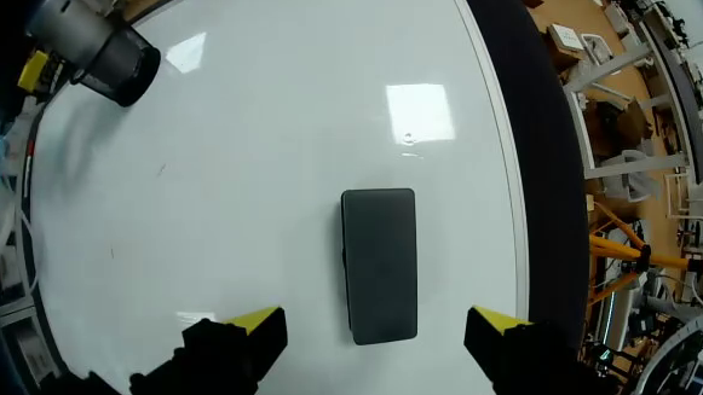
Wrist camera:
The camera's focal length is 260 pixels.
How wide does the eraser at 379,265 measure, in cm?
4.6 cm
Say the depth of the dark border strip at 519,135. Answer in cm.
21.8 cm
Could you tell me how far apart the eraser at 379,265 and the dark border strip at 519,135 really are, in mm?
195 mm
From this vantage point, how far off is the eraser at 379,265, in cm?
15.8 cm
